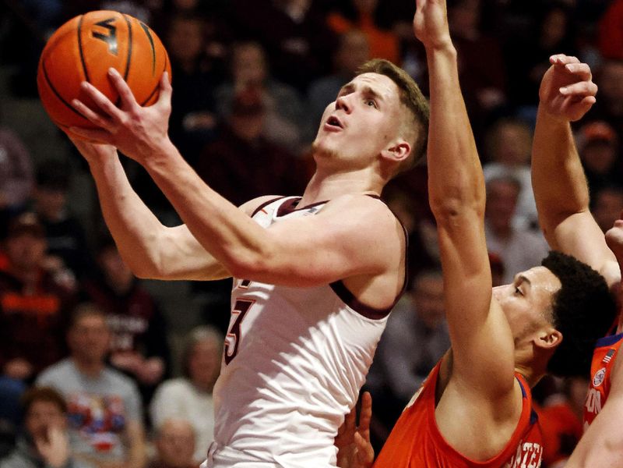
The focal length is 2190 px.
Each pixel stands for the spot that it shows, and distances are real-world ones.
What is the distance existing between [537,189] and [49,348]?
654 cm

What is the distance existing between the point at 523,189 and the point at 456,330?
1146cm

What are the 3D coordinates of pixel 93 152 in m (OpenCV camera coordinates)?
(-0.75, -0.28, 7.54)

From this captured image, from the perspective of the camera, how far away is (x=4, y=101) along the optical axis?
61.6 feet

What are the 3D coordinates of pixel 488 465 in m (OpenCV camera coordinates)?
(0.58, 0.75, 7.18)

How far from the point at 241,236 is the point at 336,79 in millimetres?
13135

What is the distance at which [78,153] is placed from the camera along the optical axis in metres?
17.9

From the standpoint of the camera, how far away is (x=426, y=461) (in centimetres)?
724

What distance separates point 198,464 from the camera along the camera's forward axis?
13812 mm

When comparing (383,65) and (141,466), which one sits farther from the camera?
(141,466)

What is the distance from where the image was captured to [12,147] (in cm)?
1689

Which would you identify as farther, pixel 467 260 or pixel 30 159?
pixel 30 159

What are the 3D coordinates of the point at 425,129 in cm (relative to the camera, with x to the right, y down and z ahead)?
(40, -37, 778)

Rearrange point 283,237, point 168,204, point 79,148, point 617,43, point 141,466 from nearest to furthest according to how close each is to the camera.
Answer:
point 283,237
point 79,148
point 141,466
point 168,204
point 617,43

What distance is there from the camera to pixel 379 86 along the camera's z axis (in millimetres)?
7625

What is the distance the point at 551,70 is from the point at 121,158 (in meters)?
9.75

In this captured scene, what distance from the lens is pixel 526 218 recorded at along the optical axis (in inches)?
722

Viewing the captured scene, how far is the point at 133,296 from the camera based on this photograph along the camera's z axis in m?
15.7

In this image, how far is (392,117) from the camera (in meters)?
7.57

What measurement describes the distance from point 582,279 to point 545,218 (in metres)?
0.97

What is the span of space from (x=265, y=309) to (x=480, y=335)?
691 mm

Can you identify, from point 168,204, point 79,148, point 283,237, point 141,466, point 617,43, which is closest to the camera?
point 283,237

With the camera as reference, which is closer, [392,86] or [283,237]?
[283,237]
